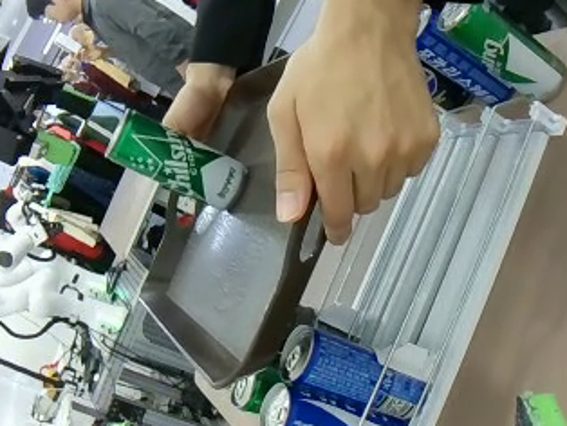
For this image, determine the depth of the can rack at x=450, y=239. Answer in cm.

approximately 65.3 centimetres

